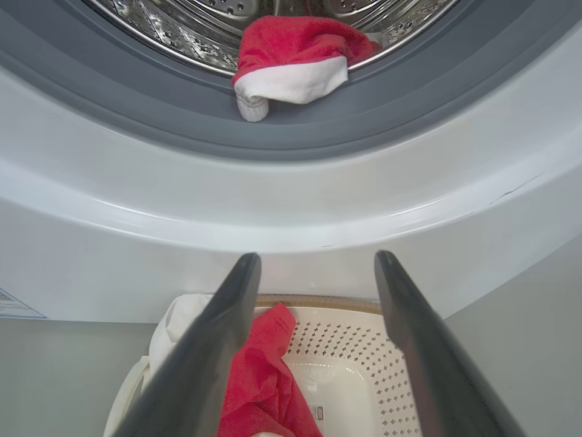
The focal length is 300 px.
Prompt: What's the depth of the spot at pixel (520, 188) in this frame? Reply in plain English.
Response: Looks like 19.0 cm.

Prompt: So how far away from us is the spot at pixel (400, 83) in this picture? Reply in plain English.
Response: Roughly 17.9 cm from the viewpoint.

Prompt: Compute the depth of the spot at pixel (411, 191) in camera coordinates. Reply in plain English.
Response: 21.6 cm or so.

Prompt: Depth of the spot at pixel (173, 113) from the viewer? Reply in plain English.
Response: About 18.2 cm.

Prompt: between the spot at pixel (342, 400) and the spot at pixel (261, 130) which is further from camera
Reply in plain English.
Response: It's the spot at pixel (342, 400).

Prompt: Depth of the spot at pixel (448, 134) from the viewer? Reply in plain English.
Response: About 17.5 cm from the camera.

